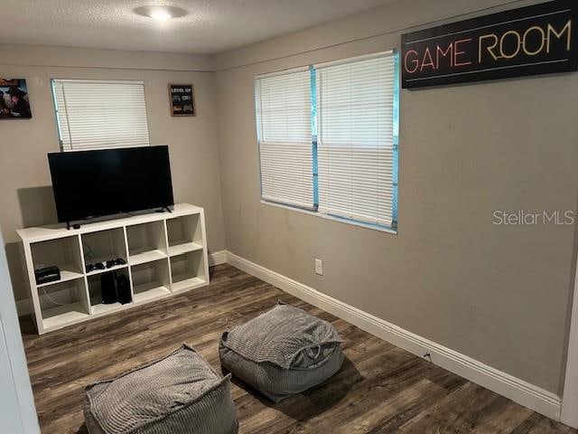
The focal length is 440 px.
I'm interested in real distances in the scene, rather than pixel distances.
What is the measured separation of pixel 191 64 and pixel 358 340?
10.0ft

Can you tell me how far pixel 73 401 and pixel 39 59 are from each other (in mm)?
2686

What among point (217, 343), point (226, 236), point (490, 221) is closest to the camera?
point (490, 221)

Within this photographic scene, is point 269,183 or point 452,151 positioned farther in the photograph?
point 269,183

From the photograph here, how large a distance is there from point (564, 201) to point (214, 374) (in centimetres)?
198

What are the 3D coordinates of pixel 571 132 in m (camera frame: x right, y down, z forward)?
(1.30, -0.39, 2.01)

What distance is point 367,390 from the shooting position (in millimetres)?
2572

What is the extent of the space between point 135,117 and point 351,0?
2.42 meters

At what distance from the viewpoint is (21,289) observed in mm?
3717

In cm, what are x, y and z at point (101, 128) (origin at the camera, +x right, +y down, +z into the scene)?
(-171, -80, 397)

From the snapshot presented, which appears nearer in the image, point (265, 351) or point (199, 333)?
point (265, 351)

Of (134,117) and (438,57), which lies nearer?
(438,57)

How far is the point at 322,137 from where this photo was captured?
3391 millimetres

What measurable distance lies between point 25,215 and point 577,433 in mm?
4094

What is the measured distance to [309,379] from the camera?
2.54 metres

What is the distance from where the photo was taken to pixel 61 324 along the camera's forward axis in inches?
139

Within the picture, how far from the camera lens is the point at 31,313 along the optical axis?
3752 millimetres

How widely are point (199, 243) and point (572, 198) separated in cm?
313

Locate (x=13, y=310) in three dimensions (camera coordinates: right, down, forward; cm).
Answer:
(-35, 12, 55)

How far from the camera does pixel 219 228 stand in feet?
16.1

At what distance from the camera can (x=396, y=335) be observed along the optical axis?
306cm

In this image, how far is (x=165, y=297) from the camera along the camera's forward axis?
4.04 meters

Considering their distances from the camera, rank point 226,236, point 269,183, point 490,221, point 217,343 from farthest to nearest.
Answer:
1. point 226,236
2. point 269,183
3. point 217,343
4. point 490,221
